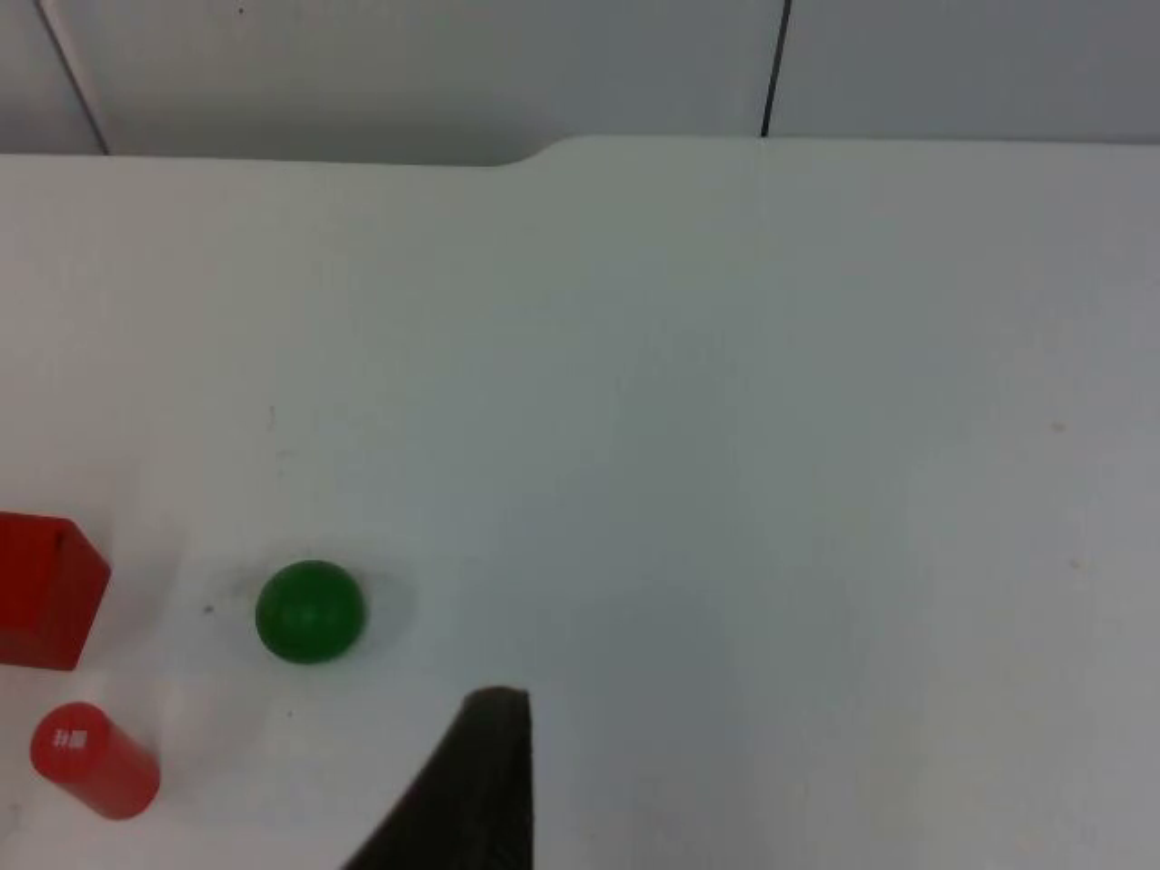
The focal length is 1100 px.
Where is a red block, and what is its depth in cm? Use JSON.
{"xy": [55, 579], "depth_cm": 45.5}
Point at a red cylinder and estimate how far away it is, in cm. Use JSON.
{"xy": [82, 753], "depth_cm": 39.9}
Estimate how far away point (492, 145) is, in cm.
68.8
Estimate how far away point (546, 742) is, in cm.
46.5
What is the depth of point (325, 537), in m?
0.52
